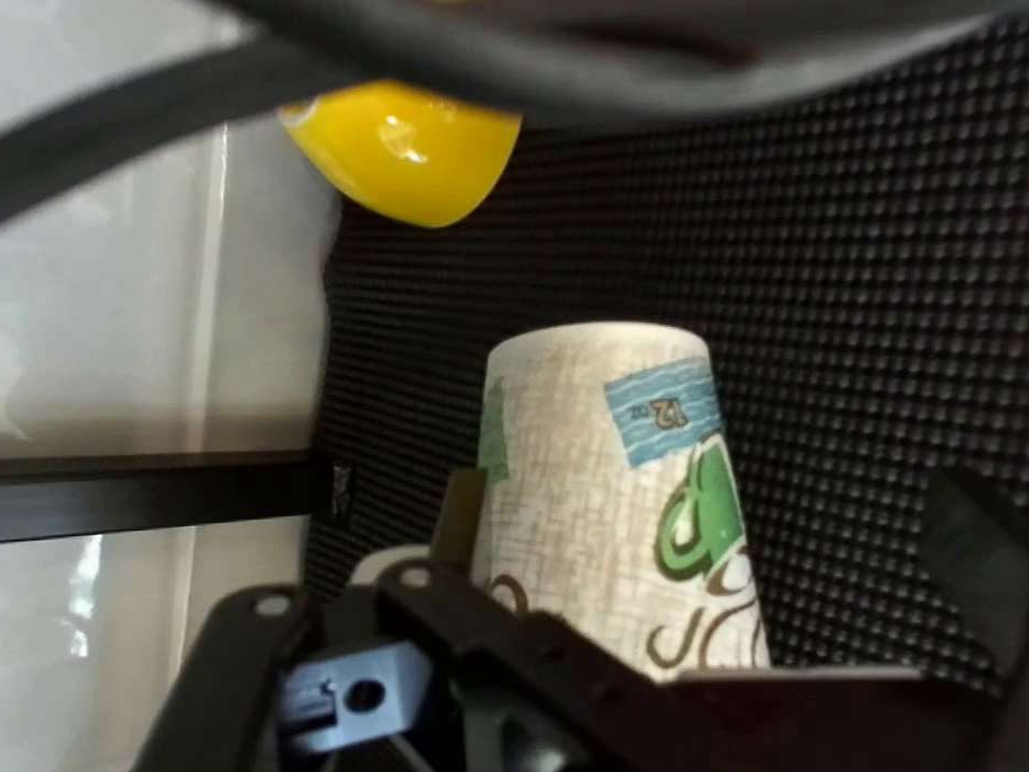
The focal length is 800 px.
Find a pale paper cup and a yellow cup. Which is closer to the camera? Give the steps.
Pale paper cup: pixel (609, 545), depth ~ 17.5 cm
Yellow cup: pixel (409, 149), depth ~ 27.5 cm
Depths: 17.5 < 27.5
Answer: pale paper cup
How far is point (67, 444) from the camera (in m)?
0.31
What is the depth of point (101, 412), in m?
0.32
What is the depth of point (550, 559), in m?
0.18
